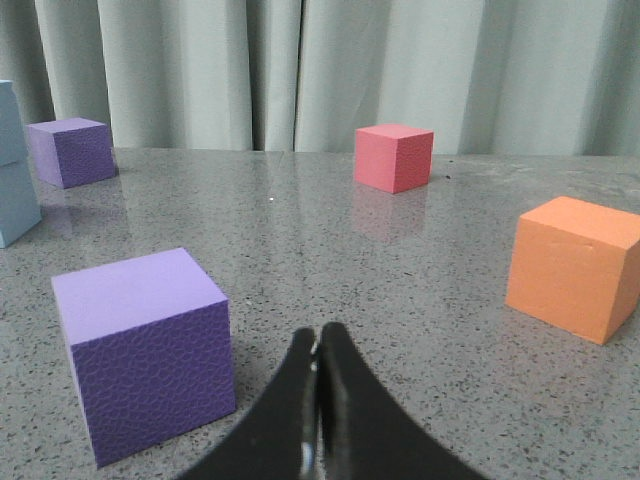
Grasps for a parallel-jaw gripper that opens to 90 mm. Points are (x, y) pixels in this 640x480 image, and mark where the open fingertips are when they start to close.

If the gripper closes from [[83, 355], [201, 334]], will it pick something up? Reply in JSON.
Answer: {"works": false, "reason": "too_narrow"}

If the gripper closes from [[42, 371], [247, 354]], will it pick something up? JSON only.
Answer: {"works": true}

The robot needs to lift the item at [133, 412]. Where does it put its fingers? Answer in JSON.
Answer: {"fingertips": [[49, 342], [244, 352]]}

